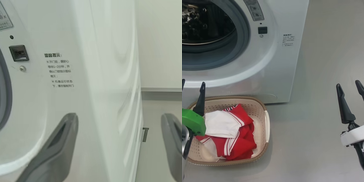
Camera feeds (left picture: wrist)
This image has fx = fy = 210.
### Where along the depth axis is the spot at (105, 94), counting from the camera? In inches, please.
13.1 in.

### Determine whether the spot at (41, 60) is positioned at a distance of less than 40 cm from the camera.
Yes.

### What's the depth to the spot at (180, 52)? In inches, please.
32.7 in.

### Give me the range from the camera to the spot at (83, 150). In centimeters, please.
33.1 cm.

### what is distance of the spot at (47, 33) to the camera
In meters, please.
0.254 m.

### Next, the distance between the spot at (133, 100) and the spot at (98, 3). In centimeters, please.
37.3 cm.

